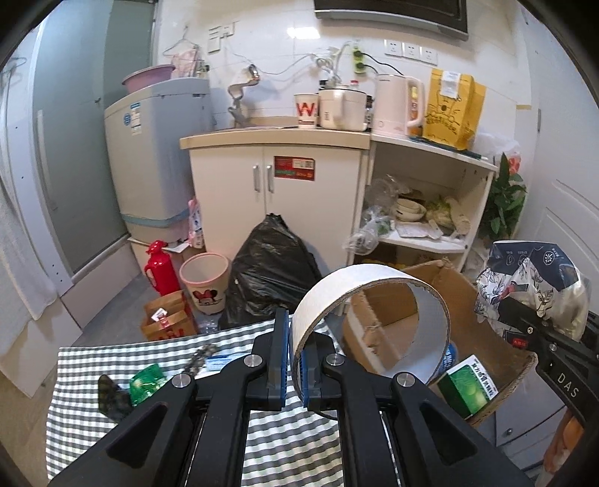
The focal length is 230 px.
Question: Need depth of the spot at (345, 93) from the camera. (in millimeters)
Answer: about 577 millimeters

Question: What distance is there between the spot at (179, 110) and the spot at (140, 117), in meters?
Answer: about 0.188 meters

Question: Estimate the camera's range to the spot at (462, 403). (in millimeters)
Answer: about 213 millimeters

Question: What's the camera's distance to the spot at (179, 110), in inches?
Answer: about 31.1 inches

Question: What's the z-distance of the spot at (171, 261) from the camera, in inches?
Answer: about 39.5 inches

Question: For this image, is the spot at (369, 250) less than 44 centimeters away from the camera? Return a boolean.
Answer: false

